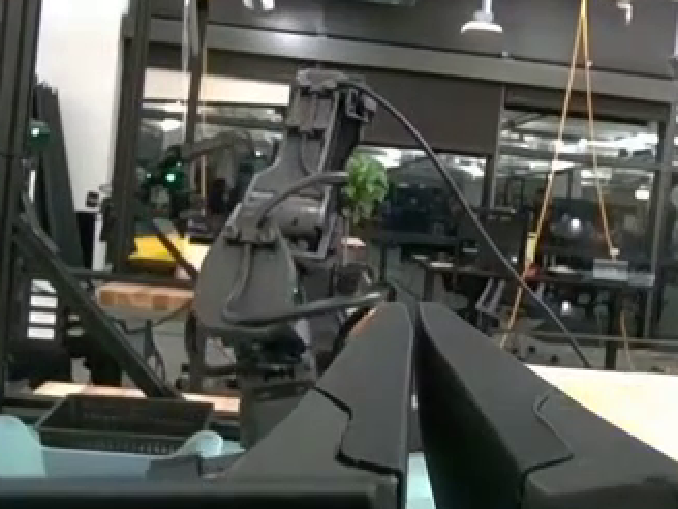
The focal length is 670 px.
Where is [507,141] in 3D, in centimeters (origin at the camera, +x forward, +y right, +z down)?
(455.5, 115.7, -77.4)

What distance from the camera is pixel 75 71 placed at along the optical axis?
400.4 centimetres

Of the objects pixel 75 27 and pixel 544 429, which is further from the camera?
pixel 75 27

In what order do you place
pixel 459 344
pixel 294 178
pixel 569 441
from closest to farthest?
pixel 569 441 → pixel 459 344 → pixel 294 178

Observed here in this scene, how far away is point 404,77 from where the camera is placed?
4.519 m

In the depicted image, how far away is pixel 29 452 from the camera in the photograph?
2.175ft

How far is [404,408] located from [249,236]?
1.148ft

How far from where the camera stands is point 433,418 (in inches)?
3.50

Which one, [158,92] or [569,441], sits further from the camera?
[158,92]

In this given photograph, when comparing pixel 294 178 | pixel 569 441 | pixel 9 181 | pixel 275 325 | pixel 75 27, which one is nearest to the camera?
pixel 569 441

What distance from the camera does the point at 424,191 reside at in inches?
183.91

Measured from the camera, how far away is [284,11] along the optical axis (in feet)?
14.616

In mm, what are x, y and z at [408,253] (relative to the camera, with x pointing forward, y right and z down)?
(4707, 488, -11)

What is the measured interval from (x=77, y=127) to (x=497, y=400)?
169.65 inches

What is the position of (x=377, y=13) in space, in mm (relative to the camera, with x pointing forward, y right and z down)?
(4493, 262, -1632)

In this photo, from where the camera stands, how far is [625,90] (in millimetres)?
4545

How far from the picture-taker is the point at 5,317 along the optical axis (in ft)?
2.471

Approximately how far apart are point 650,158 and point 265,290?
4761 mm

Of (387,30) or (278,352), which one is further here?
(387,30)

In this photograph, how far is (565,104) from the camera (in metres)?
4.528

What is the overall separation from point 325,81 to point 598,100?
174.82 inches

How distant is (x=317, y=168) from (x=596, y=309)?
168.21 inches

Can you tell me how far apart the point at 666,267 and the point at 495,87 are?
5.617 ft
